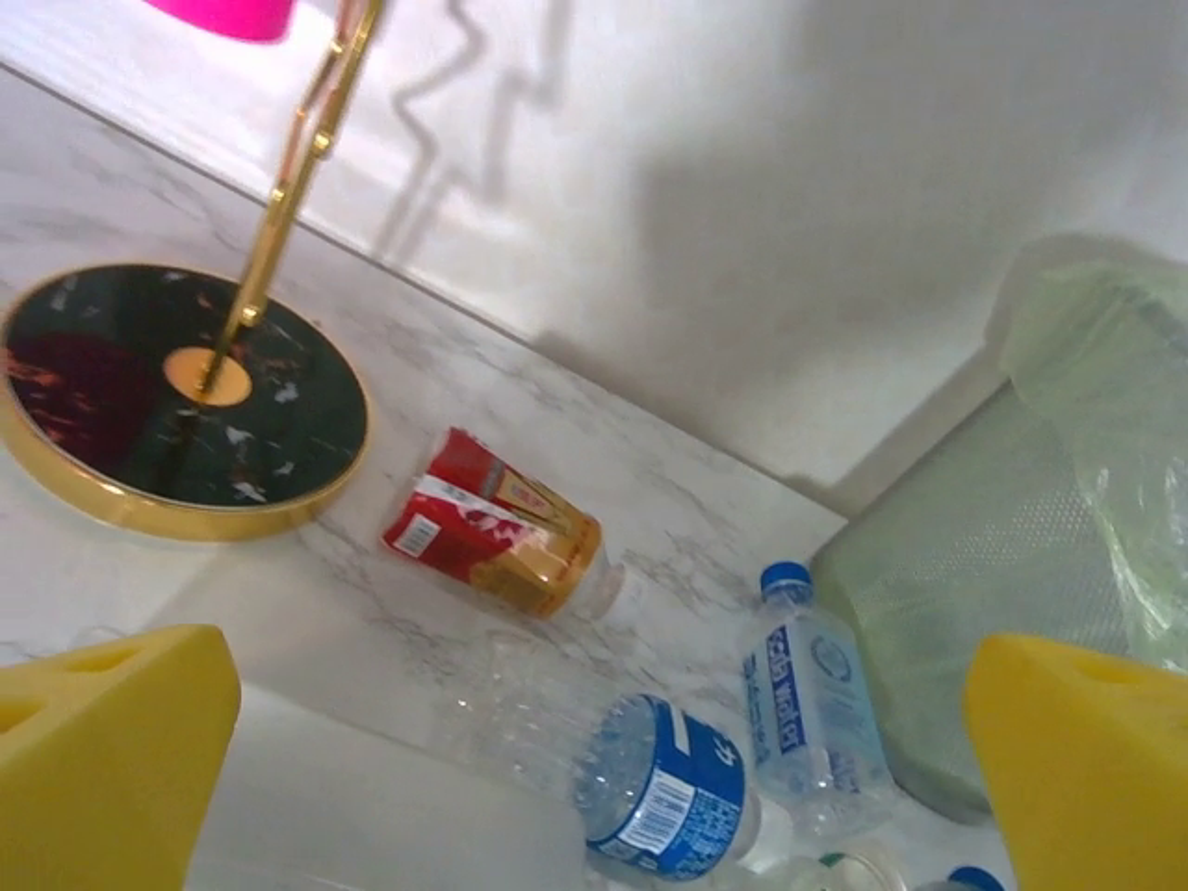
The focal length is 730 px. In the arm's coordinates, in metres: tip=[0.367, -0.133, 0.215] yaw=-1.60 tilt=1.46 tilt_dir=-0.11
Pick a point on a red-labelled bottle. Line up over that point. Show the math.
Red-labelled bottle: at (487, 539)
Going straight down, the gripper lands: below the picture
Error right in the picture ≈ 0.043 m
Error up in the picture ≈ 0.174 m
Picture right, in the arm's axes = (cos(yaw), sin(yaw)) = (cos(-1.60), sin(-1.60)) = (-0.029, -1.000)
Picture up, in the arm's axes = (-sin(yaw), cos(yaw)) = (1.000, -0.029)
Move = error right × picture right + error up × picture up = 0.043 × (-0.029, -1.000) + 0.174 × (1.000, -0.029) = (0.173, -0.048) m
Goal = tip + move = (0.367, -0.133) + (0.173, -0.048) = (0.540, -0.181) m
Distance to move = √(0.173² + (-0.048)²) = 0.180 m
Already lined up (within 0.02 m)? 0.180 ≥ 0.02, so no
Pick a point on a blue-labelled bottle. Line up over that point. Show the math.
Blue-labelled bottle: at (654, 789)
Going straight down, the gripper lands: below the picture
Error right in the picture ≈ 0.124 m
Error up in the picture ≈ 0.080 m
Picture right, in the arm's axes = (cos(yaw), sin(yaw)) = (cos(-1.60), sin(-1.60)) = (-0.029, -1.000)
Picture up, in the arm's axes = (-sin(yaw), cos(yaw)) = (1.000, -0.029)
Move = error right × picture right + error up × picture up = 0.124 × (-0.029, -1.000) + 0.080 × (1.000, -0.029) = (0.076, -0.126) m
Goal = tip + move = (0.367, -0.133) + (0.076, -0.126) = (0.443, -0.259) m
Distance to move = √(0.076² + (-0.126)²) = 0.147 m
Already lined up (within 0.02 m)? 0.147 ≥ 0.02, so no
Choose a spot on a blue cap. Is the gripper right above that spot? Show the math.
Blue cap: at (786, 578)
Going straight down, the gripper lands: below the picture
Error right in the picture ≈ 0.249 m
Error up in the picture ≈ 0.258 m
Picture right, in the arm's axes = (cos(yaw), sin(yaw)) = (cos(-1.60), sin(-1.60)) = (-0.029, -1.000)
Picture up, in the arm's axes = (-sin(yaw), cos(yaw)) = (1.000, -0.029)
Move = error right × picture right + error up × picture up = 0.249 × (-0.029, -1.000) + 0.258 × (1.000, -0.029) = (0.251, -0.256) m
Goal = tip + move = (0.367, -0.133) + (0.251, -0.256) = (0.618, -0.389) m
Distance to move = √(0.251² + (-0.256)²) = 0.359 m
Lined up (within 0.02 m)? 0.359 ≥ 0.02, so no
